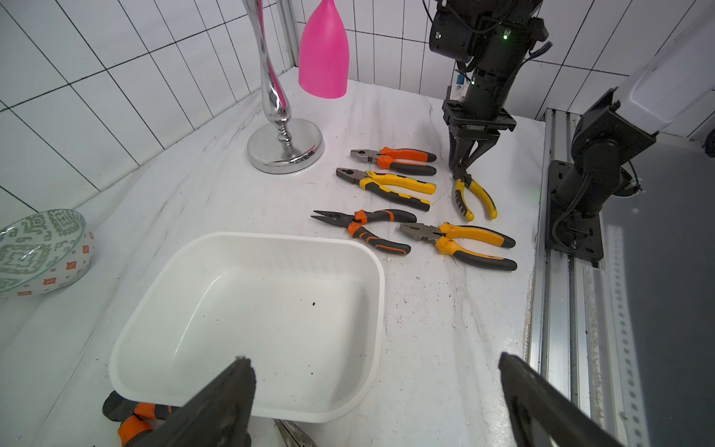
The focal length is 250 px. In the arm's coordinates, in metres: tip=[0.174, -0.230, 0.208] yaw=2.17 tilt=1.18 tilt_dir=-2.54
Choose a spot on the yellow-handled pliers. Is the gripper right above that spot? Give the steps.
Yellow-handled pliers: pixel (443, 235)
Going straight down, the gripper lands at: (371, 419)
Gap right in the picture ~ 0.105 m
Gap up in the picture ~ 0.200 m
Picture right, in the arm's axes = (cos(yaw), sin(yaw)) = (cos(2.17), sin(2.17)) = (-0.564, 0.826)
Picture up, in the arm's axes = (-sin(yaw), cos(yaw)) = (-0.826, -0.564)
Move = gap right * picture right + gap up * picture up = 0.105 * (-0.564, 0.826) + 0.200 * (-0.826, -0.564) = (-0.224, -0.026) m
Goal = tip + move = (0.174, -0.230) + (-0.224, -0.026) = (-0.050, -0.256) m
Distance to move = sqrt((-0.224)**2 + (-0.026)**2) = 0.226 m
Lined up (within 0.02 m)? 0.226 >= 0.02, so no
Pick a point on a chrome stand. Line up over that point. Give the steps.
Chrome stand: pixel (284, 151)
Going straight down, the gripper lands at: (371, 419)
Gap right in the picture ~ -0.158 m
Gap up in the picture ~ 0.374 m
Picture right, in the arm's axes = (cos(yaw), sin(yaw)) = (cos(2.17), sin(2.17)) = (-0.564, 0.826)
Picture up, in the arm's axes = (-sin(yaw), cos(yaw)) = (-0.826, -0.564)
Move = gap right * picture right + gap up * picture up = -0.158 * (-0.564, 0.826) + 0.374 * (-0.826, -0.564) = (-0.220, -0.341) m
Goal = tip + move = (0.174, -0.230) + (-0.220, -0.341) = (-0.046, -0.571) m
Distance to move = sqrt((-0.220)**2 + (-0.341)**2) = 0.406 m
Already lined up (within 0.02 m)? 0.406 >= 0.02, so no
